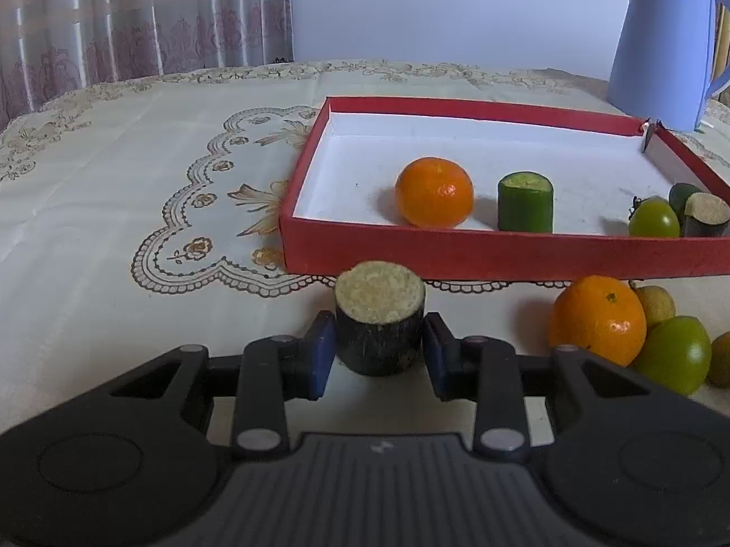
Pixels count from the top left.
The z-distance from the camera to the green fruit at column 676, row 353 is 5 inches.
Comparing the round orange citrus fruit at column 435, row 192 with the dark sugarcane chunk at column 379, row 298, the nearer to the camera is the dark sugarcane chunk.
